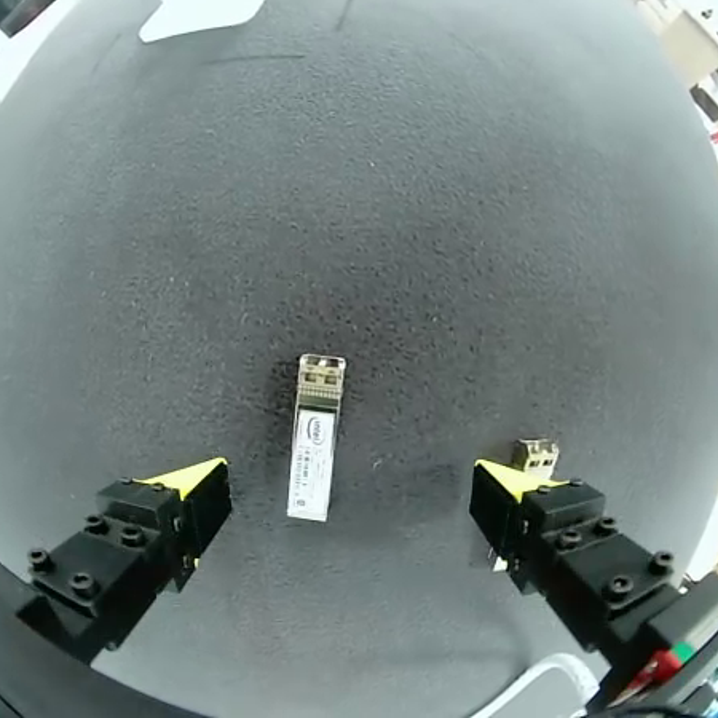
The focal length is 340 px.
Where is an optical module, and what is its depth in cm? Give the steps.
Location: (315, 460)
Endpoints: (292, 435), (335, 439)
Size in the image = √((335 − 292)² + (439 − 435)²) = 43 px
True size ≈ 1.3 cm
Distance from the camera = focal length × true size / size in the image = 340 × 1.3 / 43 = 10.3 cm
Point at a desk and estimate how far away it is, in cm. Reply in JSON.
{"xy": [461, 192], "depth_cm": 11.3}
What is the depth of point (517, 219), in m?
0.113
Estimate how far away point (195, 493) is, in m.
0.075
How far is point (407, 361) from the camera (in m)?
0.110
